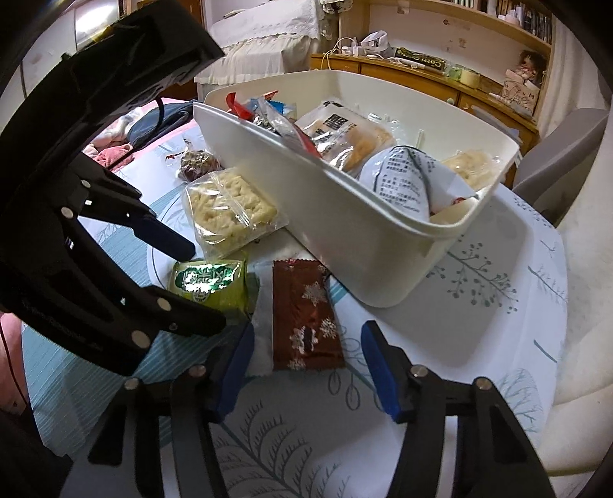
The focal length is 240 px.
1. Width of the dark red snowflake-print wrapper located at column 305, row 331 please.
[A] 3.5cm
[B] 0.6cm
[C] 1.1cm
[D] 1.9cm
[A]
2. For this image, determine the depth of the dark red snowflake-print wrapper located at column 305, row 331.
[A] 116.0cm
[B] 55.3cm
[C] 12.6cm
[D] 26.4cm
[C]
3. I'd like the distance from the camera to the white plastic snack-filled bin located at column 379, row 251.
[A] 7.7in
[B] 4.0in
[B]
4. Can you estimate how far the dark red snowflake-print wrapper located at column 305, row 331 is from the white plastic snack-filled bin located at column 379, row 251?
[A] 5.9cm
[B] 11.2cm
[A]
